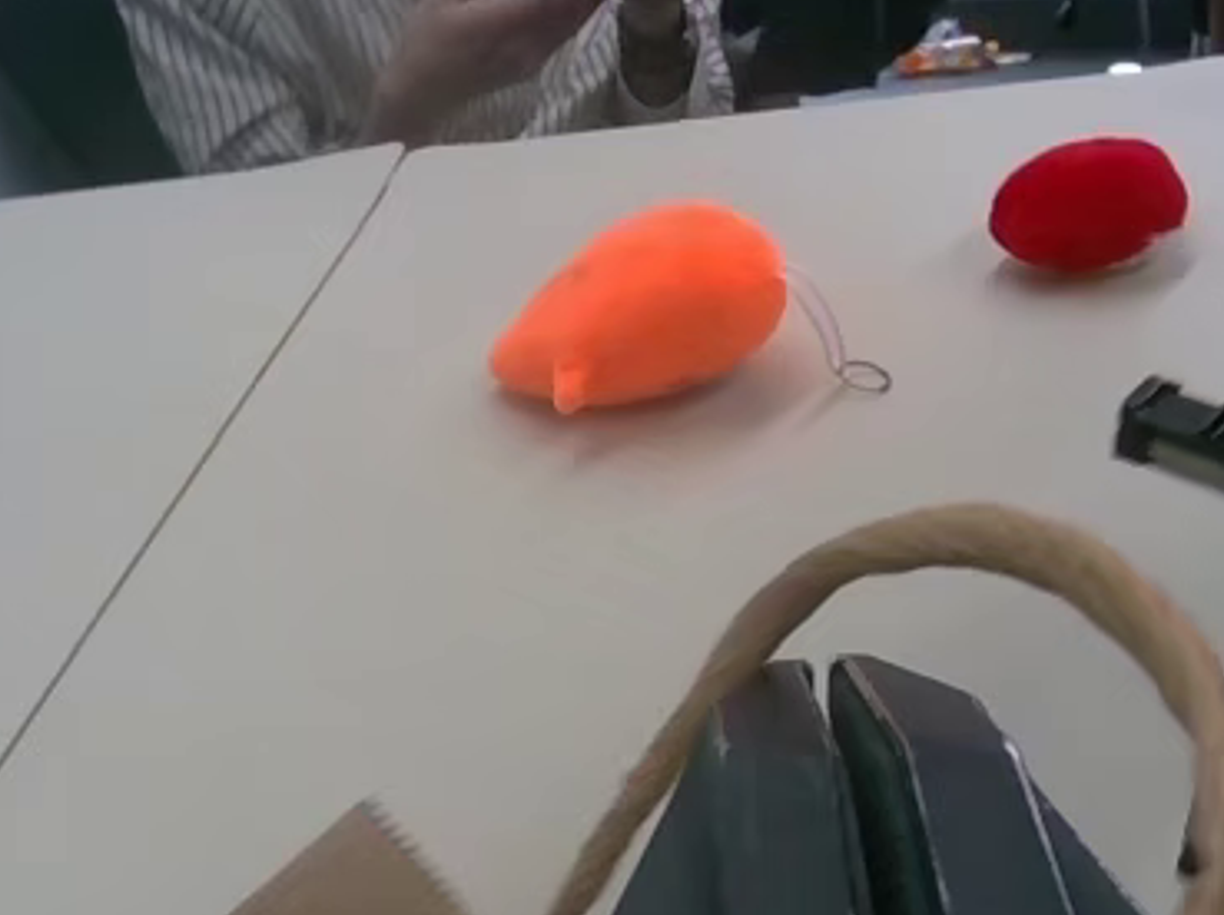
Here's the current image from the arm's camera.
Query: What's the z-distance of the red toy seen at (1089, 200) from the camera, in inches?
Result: 19.1 inches
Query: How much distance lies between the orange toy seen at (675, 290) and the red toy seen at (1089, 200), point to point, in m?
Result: 0.160 meters
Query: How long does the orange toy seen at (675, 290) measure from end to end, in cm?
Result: 11.2 centimeters
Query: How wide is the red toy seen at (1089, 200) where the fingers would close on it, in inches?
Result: 2.6 inches
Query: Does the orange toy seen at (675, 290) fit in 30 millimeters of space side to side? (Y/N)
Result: N
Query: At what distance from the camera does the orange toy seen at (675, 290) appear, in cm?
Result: 46.2 centimeters
